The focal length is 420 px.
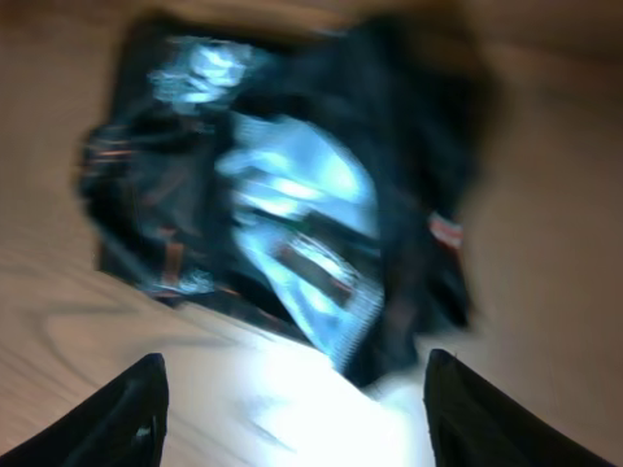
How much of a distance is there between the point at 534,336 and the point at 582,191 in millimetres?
76

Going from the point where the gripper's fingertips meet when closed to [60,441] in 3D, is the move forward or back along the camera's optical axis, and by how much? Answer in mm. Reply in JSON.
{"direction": "back", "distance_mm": 36}

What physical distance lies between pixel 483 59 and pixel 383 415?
20.2 centimetres

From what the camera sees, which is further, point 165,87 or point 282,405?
point 282,405

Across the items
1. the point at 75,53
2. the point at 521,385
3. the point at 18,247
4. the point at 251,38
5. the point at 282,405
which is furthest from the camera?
the point at 18,247

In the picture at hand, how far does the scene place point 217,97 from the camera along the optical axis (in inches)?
8.53

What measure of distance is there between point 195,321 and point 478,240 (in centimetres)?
18.4

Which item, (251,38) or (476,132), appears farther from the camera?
(251,38)

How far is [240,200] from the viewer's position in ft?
0.718

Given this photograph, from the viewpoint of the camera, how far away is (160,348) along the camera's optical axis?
0.962 ft

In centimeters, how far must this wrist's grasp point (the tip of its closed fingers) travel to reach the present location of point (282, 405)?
19.0

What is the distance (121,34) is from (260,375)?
245 mm

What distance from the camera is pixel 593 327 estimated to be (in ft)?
0.692

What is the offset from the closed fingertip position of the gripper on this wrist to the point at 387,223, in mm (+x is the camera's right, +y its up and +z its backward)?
(39, 39, -102)

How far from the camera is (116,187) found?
0.779ft

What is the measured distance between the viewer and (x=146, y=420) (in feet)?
0.267

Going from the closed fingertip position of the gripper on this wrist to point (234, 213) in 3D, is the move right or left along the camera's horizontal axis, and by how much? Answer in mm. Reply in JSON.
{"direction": "left", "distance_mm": 37}

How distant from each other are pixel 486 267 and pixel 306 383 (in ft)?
0.414

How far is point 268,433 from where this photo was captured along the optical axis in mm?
273

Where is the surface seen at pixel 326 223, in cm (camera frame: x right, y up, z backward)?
(0.7, 0.5, -20.6)

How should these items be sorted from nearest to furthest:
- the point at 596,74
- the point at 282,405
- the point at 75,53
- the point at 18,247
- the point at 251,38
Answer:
1. the point at 596,74
2. the point at 251,38
3. the point at 282,405
4. the point at 75,53
5. the point at 18,247

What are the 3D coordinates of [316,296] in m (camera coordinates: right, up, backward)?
(0.002, -0.032, -0.216)

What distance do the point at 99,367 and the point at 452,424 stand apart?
30.9 centimetres

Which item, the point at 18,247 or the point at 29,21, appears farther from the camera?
the point at 18,247

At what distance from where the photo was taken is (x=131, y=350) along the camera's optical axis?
0.989ft

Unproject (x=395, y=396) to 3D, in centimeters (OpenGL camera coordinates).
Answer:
(4.8, -9.4, -24.5)

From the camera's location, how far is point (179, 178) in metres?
0.227
